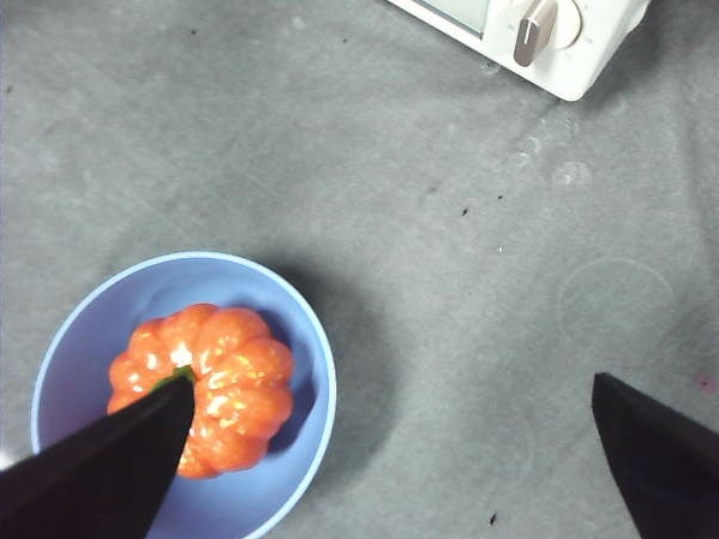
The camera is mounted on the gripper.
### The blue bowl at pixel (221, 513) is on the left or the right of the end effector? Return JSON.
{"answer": "left"}

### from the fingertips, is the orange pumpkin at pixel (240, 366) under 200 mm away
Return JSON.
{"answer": true}

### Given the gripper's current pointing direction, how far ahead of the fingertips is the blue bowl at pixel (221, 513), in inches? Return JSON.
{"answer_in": 3.6}

